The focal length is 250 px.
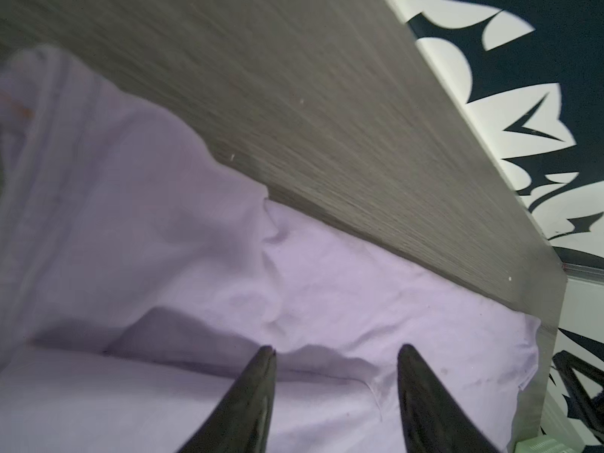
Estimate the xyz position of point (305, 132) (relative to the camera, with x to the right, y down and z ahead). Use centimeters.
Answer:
(0.4, -5.6, 16.0)

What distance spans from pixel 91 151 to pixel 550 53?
33.9cm

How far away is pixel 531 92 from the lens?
23.4cm

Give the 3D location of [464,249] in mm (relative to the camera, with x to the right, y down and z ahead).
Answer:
(195, 25, 280)

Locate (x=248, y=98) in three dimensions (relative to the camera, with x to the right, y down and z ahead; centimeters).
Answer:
(-2.8, -6.5, 14.1)

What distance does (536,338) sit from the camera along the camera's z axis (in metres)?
0.465

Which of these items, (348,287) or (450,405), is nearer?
(450,405)

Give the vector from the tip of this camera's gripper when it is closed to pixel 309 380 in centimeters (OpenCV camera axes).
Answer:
(-0.5, 4.8, 7.7)

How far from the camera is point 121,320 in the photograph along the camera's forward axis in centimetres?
12.4

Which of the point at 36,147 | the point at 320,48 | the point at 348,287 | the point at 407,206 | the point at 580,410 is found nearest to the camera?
the point at 36,147

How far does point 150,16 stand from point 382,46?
152 millimetres

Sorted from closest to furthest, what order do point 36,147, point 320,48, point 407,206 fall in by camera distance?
1. point 36,147
2. point 320,48
3. point 407,206

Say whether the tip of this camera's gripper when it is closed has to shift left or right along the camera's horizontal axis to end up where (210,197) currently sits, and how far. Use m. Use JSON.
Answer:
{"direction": "left", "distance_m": 0.057}

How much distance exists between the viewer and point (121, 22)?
112 millimetres

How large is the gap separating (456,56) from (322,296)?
259 millimetres

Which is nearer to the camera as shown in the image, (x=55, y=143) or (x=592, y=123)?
(x=55, y=143)

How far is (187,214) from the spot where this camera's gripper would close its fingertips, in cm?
9.3

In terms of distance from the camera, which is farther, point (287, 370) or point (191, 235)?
point (287, 370)

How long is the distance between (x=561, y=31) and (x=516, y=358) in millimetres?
445

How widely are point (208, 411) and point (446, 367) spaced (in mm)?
260

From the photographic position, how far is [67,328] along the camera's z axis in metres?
0.116

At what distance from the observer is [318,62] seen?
0.160 m

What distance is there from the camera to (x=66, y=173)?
0.110 metres

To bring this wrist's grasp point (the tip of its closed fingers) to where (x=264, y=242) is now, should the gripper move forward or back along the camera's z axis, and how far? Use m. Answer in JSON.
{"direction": "forward", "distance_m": 0.058}

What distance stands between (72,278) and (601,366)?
936 mm

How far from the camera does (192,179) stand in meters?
0.132

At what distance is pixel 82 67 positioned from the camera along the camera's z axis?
109mm
